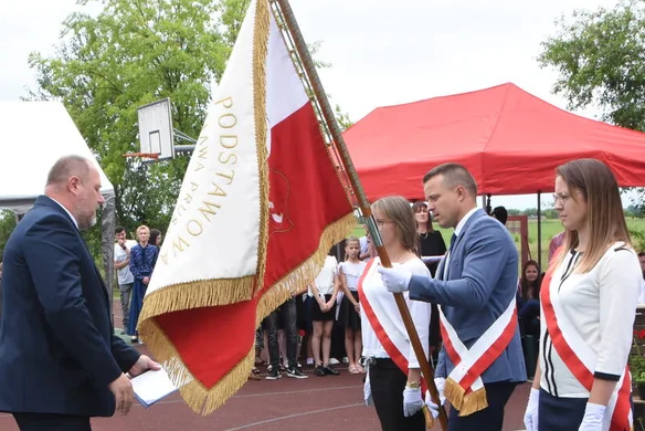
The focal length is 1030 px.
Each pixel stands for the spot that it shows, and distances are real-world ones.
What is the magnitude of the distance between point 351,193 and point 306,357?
9031 millimetres

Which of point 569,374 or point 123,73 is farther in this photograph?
point 123,73

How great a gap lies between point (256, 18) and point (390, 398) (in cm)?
190

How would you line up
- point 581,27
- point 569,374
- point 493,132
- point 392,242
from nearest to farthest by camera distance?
point 569,374 → point 392,242 → point 493,132 → point 581,27

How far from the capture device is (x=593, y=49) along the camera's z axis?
101ft

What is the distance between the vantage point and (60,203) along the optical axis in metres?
4.12

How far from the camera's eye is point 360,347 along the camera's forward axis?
1348 cm

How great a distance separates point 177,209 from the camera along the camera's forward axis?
14.3 feet

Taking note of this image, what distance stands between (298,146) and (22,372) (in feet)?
5.09

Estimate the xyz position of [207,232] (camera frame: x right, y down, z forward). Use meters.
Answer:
(-0.48, 0.07, 4.28)

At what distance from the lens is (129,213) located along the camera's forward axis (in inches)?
1317

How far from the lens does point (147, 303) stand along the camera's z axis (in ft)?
13.8

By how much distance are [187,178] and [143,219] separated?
2955 cm

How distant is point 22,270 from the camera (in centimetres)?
398

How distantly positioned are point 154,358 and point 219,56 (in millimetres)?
28051

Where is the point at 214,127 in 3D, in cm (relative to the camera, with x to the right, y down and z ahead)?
(-46, -38, 441)

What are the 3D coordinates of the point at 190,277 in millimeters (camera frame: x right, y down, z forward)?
(-544, 257, 4213)

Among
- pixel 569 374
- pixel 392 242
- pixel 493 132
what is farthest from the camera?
pixel 493 132

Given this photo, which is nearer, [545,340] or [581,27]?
[545,340]

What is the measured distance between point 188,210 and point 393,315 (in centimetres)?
118

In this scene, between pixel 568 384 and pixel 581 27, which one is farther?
pixel 581 27

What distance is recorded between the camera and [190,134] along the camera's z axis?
106 feet

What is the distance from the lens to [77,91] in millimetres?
34206
